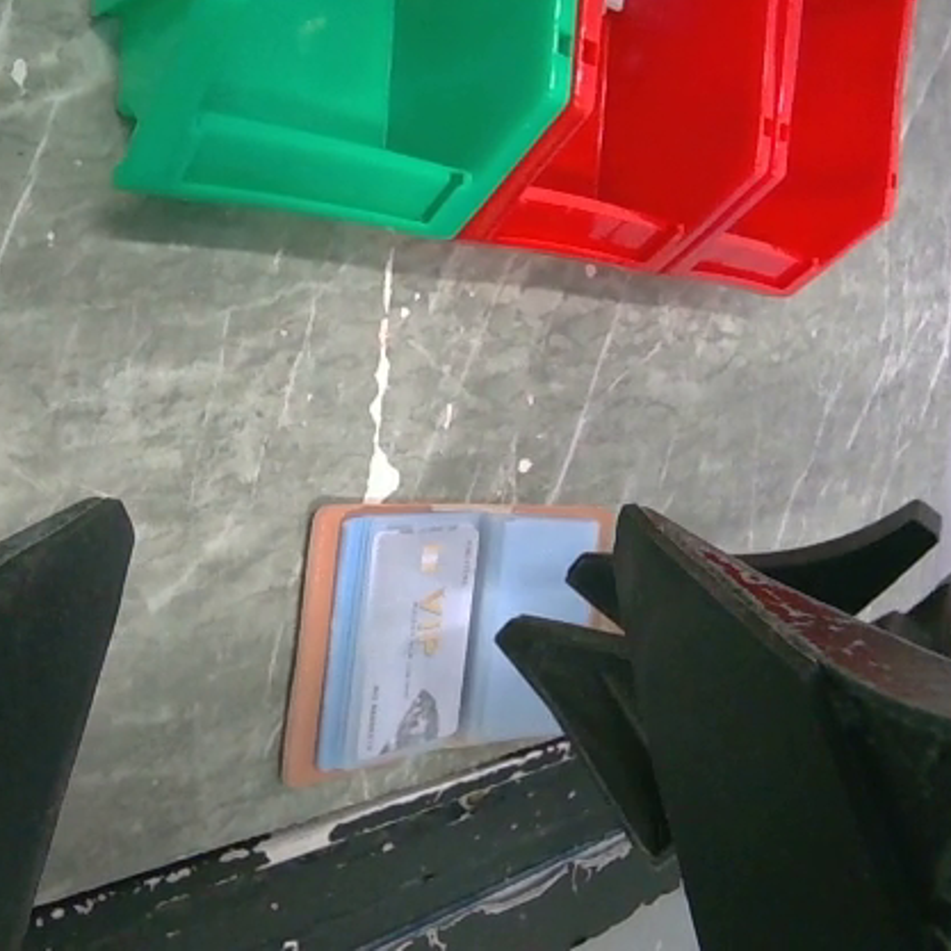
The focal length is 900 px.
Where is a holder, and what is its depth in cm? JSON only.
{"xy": [322, 646], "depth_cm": 32.6}
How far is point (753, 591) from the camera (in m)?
0.10
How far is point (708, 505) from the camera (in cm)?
49.4
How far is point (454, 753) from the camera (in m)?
0.39
